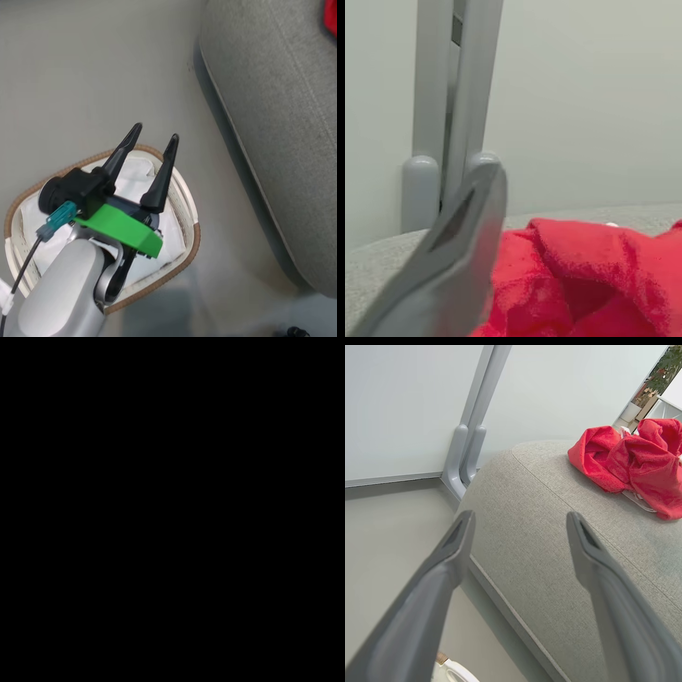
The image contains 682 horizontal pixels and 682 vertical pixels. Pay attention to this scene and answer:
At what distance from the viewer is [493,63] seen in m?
0.58

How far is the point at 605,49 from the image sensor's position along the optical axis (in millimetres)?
597

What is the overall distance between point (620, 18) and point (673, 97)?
0.14 meters

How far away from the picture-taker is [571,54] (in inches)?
23.37

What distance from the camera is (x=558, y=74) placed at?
606 mm

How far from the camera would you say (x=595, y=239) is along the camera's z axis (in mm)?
163

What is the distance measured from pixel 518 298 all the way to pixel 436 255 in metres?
0.09

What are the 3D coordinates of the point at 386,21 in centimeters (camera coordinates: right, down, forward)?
(-12.1, -14.3, 53.2)

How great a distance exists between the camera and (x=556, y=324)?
0.563 feet

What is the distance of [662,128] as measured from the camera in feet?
2.24

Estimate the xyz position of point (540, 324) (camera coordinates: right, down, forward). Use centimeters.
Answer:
(0.9, 4.9, 17.1)

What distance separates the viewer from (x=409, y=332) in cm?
7.7

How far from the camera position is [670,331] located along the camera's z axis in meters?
0.14

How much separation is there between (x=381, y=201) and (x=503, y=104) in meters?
0.18

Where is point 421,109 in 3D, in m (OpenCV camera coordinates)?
(-0.097, -0.065, 0.596)
